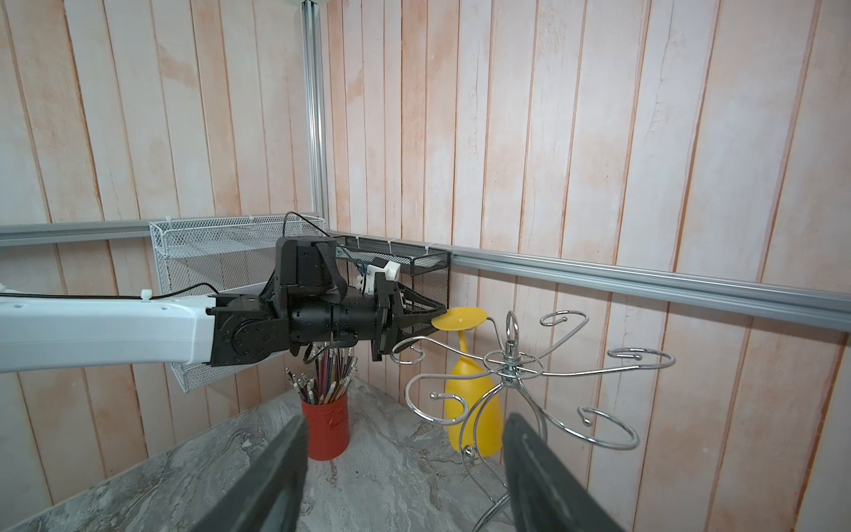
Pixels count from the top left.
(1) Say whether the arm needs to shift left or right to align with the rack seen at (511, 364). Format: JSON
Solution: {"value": "right"}
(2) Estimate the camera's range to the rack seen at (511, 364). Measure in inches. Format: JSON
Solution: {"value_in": 11.3}
